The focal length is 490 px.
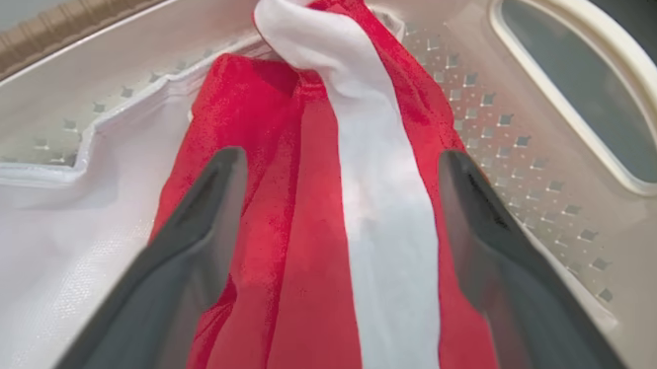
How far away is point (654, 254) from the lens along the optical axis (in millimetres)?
187

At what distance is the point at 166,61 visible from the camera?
0.619 ft

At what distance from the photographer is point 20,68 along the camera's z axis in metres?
0.15

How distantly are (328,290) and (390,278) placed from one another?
0.02 metres

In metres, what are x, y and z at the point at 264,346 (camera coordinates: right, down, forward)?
(-0.022, 0.056, 0.175)

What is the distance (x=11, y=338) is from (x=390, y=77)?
184mm

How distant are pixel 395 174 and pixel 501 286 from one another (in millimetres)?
107

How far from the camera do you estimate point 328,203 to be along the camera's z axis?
17.7cm

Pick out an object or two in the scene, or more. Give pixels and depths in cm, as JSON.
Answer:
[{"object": "basket", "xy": [595, 24], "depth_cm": 16.4}]

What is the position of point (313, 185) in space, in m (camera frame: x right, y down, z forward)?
(-0.005, 0.000, 0.178)

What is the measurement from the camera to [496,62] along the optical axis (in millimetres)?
205

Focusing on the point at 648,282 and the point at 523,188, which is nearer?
the point at 648,282

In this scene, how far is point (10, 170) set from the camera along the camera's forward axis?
0.17 m

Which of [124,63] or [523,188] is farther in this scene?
[523,188]

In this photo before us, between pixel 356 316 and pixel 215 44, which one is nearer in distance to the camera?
pixel 356 316

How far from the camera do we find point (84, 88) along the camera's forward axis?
6.82 inches

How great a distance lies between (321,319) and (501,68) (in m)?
0.13

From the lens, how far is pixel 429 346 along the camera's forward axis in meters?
0.17
